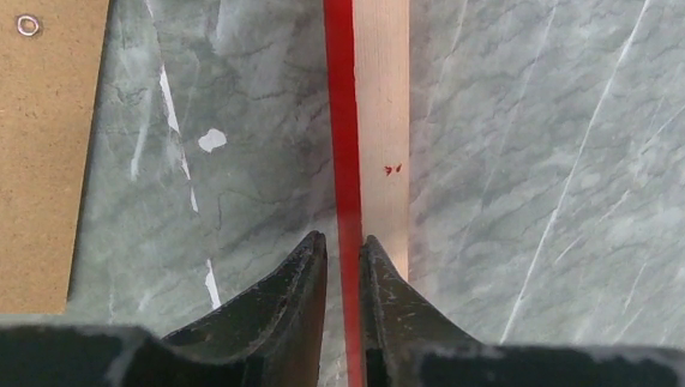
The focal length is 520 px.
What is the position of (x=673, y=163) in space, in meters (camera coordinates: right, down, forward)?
(0.148, -0.013, 0.224)

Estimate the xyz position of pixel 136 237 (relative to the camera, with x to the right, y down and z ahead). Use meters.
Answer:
(-0.057, 0.012, 0.146)

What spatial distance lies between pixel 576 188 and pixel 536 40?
0.227 ft

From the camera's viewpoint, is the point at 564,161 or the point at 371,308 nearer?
the point at 371,308

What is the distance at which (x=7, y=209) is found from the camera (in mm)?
127

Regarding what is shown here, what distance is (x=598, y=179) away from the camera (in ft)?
0.686

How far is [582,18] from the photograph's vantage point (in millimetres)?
172

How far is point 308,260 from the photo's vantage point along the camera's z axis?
11.7cm

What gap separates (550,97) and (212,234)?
12.4 cm

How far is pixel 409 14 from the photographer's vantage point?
0.488 feet

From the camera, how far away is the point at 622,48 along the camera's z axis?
18.5 centimetres

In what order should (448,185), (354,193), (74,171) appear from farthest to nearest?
(448,185), (354,193), (74,171)

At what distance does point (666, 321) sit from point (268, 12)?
0.274 metres

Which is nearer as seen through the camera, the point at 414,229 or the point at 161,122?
the point at 161,122

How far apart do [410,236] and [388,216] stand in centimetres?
3.1

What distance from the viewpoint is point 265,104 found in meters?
0.144

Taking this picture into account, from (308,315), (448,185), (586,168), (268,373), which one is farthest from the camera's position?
(586,168)

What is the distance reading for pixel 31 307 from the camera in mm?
140

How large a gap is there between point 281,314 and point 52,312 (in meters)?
0.089

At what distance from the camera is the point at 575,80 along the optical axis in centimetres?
18.3

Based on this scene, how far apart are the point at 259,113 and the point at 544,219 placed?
0.414 ft

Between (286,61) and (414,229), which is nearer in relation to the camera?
(286,61)

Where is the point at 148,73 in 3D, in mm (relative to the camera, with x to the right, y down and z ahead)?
(-48, -30, 130)
